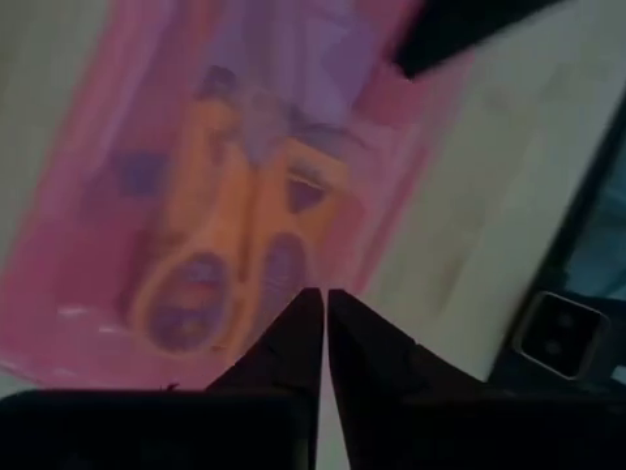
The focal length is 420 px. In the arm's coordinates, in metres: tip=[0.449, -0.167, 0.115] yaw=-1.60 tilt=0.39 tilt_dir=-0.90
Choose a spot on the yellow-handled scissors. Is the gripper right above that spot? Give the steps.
Yellow-handled scissors: at (223, 235)
Where the gripper would land: (244, 254)
Error right in the image ~ -0.010 m
Error up in the image ~ 0.011 m
Image right, in the arm's axes = (cos(yaw), sin(yaw)) = (cos(-1.60), sin(-1.60)) = (-0.029, -1.000)
Image up, in the arm's axes = (-sin(yaw), cos(yaw)) = (1.000, -0.029)
Move = error right * image right + error up * image up = -0.010 * (-0.029, -1.000) + 0.011 * (1.000, -0.029) = (0.011, 0.010) m
New position = tip + move = (0.449, -0.167) + (0.011, 0.010) = (0.460, -0.157) m
Length of the move = sqrt(0.011**2 + 0.010**2) = 0.015 m
Lined up (within 0.02 m)? 0.015 < 0.02, so yes
